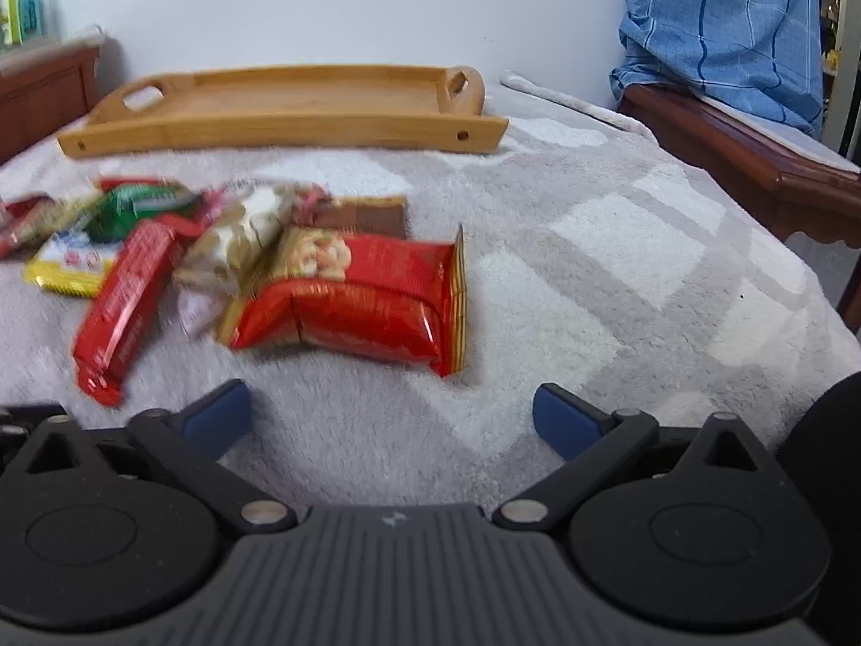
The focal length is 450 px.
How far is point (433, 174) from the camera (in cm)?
27.9
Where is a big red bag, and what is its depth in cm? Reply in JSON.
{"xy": [369, 296], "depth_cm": 15.2}
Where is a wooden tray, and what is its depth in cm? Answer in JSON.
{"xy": [269, 115], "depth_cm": 29.3}
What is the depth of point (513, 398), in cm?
15.8
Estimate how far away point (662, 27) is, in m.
0.53
